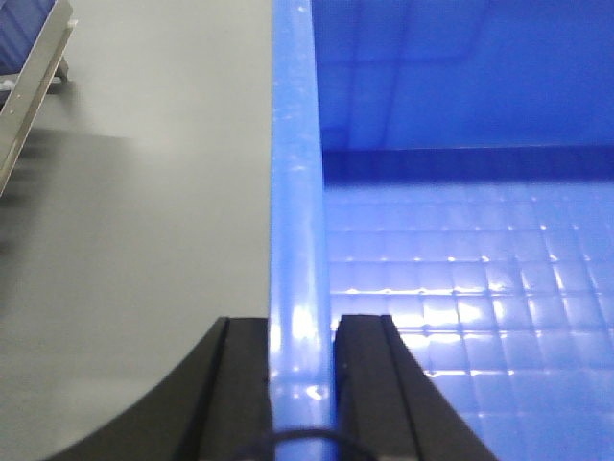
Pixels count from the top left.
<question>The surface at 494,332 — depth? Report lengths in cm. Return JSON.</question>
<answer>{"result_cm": 26.7}</answer>
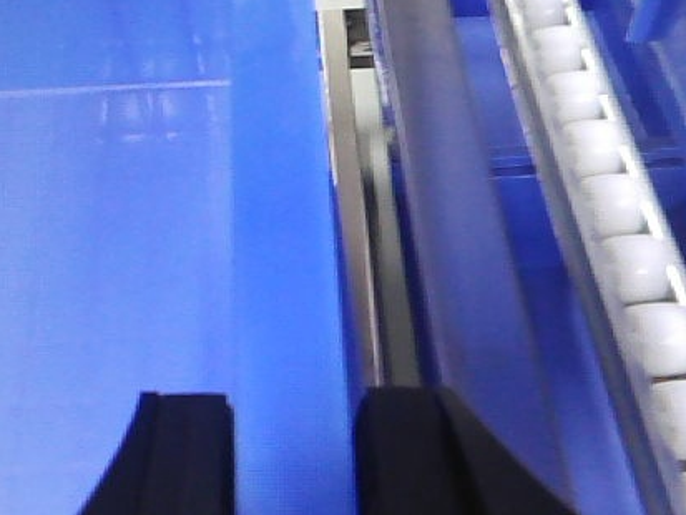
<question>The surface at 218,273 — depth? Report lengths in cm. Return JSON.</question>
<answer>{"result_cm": 31.8}</answer>
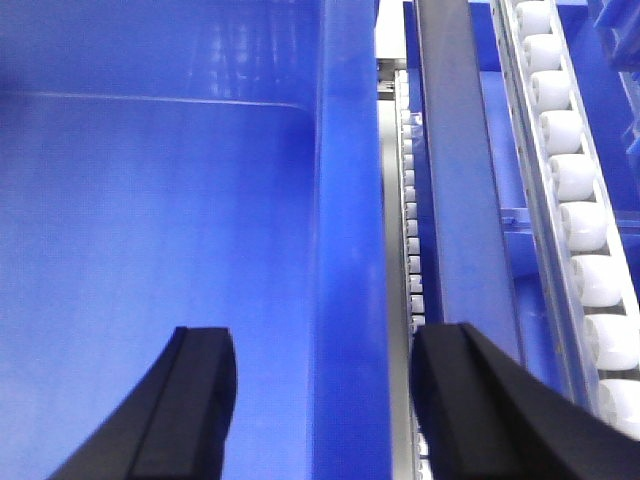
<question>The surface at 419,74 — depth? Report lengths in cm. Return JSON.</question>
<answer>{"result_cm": 31.7}</answer>
